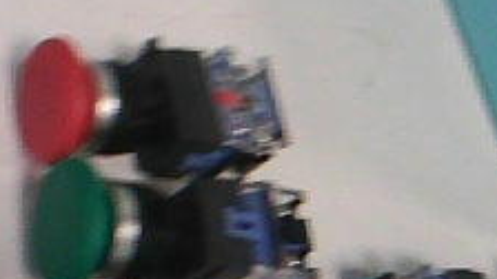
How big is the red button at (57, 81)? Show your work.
Physical size ≈ 3.3 cm
Edges: (57, 38), (57, 160)
Size in the image = 160 − 38 = 122 px
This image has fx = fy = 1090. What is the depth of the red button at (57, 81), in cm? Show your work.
Depth = focal length × physical size / size in the image = 1090 × 3.3 / 122 = 29.5 cm
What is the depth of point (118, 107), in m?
0.297
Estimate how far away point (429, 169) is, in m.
0.399
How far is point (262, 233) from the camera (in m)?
0.301
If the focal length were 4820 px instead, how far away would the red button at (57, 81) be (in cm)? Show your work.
Depth = focal length × physical size / size in the image = 4820 × 3.3 / 122 = 130.4 cm
